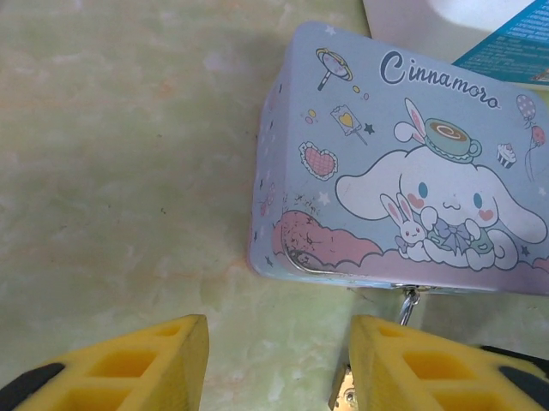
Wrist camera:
Given the wrist camera frame, should the end effector be moved up or down to point directly at the Cinnamoroll tin seen at (403, 154)?
(1) up
(2) down
1
Exercise: find the lateral displacement from the fingertips to the Cinnamoroll tin seen at (403, 154).
(1) 6.2 cm left
(2) 6.2 cm right
2
